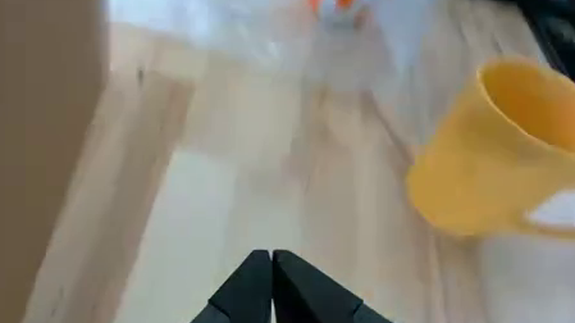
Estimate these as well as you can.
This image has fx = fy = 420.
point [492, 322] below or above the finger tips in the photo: Below.
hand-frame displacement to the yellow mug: 14.4 centimetres right, 1.0 centimetres up and 11.7 centimetres forward.
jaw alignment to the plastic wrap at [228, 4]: 1.7 centimetres left and 9.2 centimetres up.
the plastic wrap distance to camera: 37.7 centimetres.
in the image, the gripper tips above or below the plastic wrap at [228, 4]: Below.
